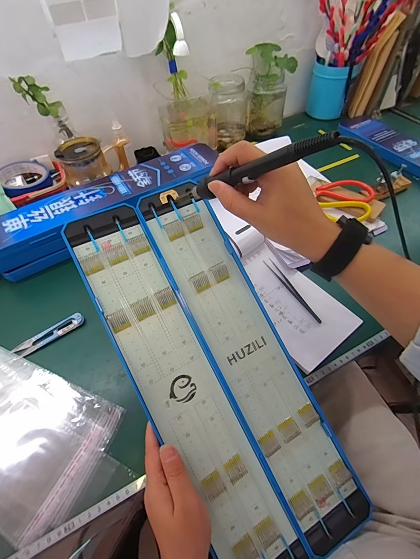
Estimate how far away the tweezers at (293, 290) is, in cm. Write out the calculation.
Opposite edges: (265, 261), (319, 323)
Actual size across the view ≈ 12.7 cm
Size in the image = √((319 - 265)² + (323 - 261)²) = 82 px
Focal length ≈ 280 px
Distance = focal length × actual size / size in the image = 280 × 12.7 / 82 = 43.4 cm
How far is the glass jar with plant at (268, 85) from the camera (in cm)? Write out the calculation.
Opposite edges: (271, 42), (273, 135)
Actual size across the view ≈ 22.3 cm
Size in the image = √((273 - 271)² + (135 - 42)²) = 93 px
Distance = focal length × actual size / size in the image = 280 × 22.3 / 93 = 67.1 cm
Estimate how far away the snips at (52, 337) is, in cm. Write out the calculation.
Opposite edges: (15, 354), (83, 316)
Actual size across the view ≈ 11.1 cm
Size in the image = √((83 - 15)² + (354 - 316)²) = 78 px
Distance = focal length × actual size / size in the image = 280 × 11.1 / 78 = 39.8 cm
